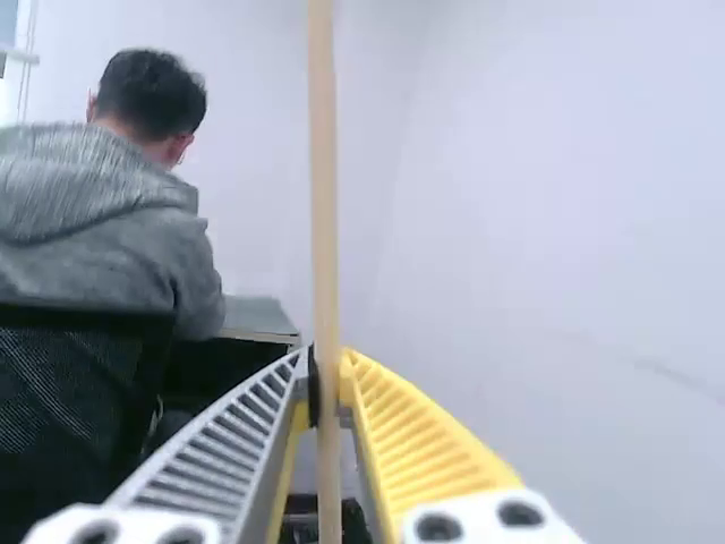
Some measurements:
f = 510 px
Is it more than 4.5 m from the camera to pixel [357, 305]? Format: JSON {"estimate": false}
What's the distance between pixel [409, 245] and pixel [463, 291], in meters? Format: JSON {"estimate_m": 0.31}
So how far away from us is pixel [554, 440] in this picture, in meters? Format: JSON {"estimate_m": 1.03}
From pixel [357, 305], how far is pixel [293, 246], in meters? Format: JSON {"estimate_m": 0.31}
